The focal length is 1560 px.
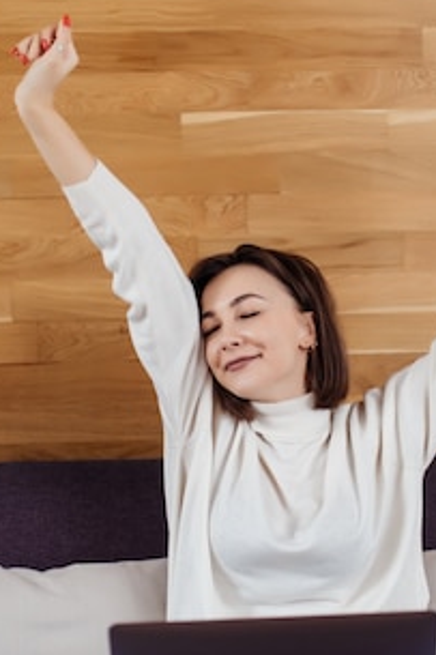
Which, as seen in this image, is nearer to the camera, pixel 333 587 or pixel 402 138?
pixel 333 587

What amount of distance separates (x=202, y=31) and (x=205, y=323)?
0.66 metres

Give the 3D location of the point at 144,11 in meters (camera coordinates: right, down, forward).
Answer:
(-0.12, -0.54, 2.70)

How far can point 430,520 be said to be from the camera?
243cm

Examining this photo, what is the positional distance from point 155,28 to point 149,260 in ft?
2.33

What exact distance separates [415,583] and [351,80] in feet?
3.11

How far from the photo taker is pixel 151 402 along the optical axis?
8.95 ft

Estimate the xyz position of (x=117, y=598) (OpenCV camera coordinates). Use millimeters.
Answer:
(-147, 393, 2253)

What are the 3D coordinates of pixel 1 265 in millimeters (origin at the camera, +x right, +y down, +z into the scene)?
(-375, -107, 2707)

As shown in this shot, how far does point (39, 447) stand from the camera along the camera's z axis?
2725 mm

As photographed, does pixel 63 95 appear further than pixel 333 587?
Yes

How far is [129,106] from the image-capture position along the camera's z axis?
8.85ft

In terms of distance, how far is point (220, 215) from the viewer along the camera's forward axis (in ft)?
8.90

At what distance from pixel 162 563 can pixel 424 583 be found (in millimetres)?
395

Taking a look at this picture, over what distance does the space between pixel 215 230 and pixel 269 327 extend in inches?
19.7

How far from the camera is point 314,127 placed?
272 cm

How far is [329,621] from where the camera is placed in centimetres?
173

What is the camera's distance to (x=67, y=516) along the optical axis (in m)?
2.42

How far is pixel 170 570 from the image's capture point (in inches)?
86.4

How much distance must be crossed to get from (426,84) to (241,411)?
784 millimetres

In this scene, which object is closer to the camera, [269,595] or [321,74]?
[269,595]
